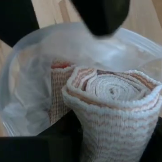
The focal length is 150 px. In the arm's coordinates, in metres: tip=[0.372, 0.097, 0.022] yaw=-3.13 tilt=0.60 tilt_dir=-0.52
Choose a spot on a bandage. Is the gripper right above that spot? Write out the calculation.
Bandage: at (114, 112)
Where the gripper would land: (121, 99)
Offset right in the picture: about 0.023 m (as if seen from straight overhead; perspective puts the point's pixel left of the landing spot)
Offset up in the picture: about 0.011 m (as if seen from straight overhead; perspective puts the point's pixel below the landing spot)
Picture right, in the arm's axes = (cos(yaw), sin(yaw)) = (cos(-3.13), sin(-3.13)) = (-1.000, -0.012)
Picture up, in the arm's axes = (-sin(yaw), cos(yaw)) = (0.012, -1.000)
Move = offset right * picture right + offset up * picture up = 0.023 * (-1.000, -0.012) + 0.011 * (0.012, -1.000) = (-0.023, -0.011) m
Goal = tip + move = (0.372, 0.097) + (-0.023, -0.011) = (0.349, 0.086) m
Distance to move = sqrt((-0.023)^2 + (-0.011)^2) = 0.025 m
Lined up (within 0.02 m)? 0.025 >= 0.02, so no
